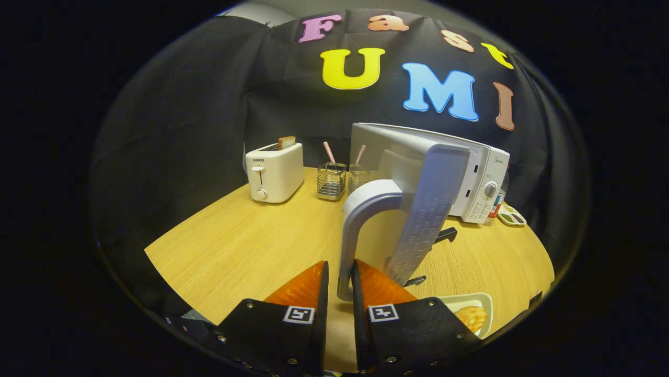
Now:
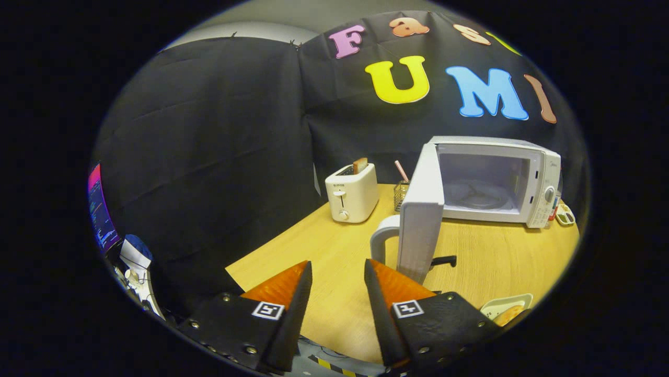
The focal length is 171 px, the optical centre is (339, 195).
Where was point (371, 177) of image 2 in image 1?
[297, 157]
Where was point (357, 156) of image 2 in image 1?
[286, 135]
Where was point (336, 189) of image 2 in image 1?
[256, 164]
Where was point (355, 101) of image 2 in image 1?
[299, 83]
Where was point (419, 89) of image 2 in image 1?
[367, 78]
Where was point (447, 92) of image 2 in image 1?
[396, 84]
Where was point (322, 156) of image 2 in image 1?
[254, 135]
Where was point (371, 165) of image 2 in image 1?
[298, 145]
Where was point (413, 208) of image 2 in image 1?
moved
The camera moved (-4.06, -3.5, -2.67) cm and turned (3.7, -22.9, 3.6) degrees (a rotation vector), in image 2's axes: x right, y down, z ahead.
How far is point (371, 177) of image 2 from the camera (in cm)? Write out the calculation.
Same point in image 1: (297, 157)
Lens distortion: too large to triangulate
Depth ≈ 57.3 cm
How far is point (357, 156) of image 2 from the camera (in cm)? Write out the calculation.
Same point in image 1: (286, 135)
Lens distortion: too large to triangulate
Depth ≈ 90.3 cm
